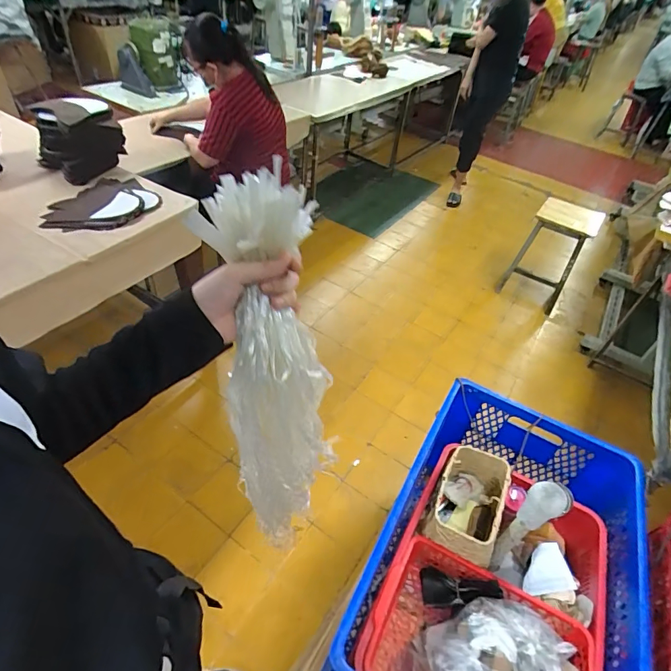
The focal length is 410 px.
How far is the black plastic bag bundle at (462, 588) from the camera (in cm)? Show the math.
Opposite edges: (419, 578), (503, 597)
True span ≈ 19.3 cm
Apparent span = √((503 − 419)² + (597 − 578)²) = 86 px
Distance = focal length × true span ÷ apparent span = 410 × 19.3 ÷ 86 = 92.0 cm
